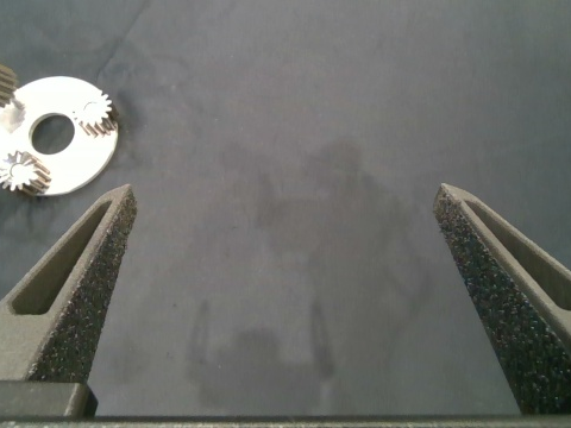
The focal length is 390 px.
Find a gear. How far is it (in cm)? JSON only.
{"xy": [23, 174], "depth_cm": 40.2}
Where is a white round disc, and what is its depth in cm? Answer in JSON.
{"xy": [55, 95], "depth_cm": 42.9}
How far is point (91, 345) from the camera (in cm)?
9.1
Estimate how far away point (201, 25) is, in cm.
45.8
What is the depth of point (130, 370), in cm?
35.6
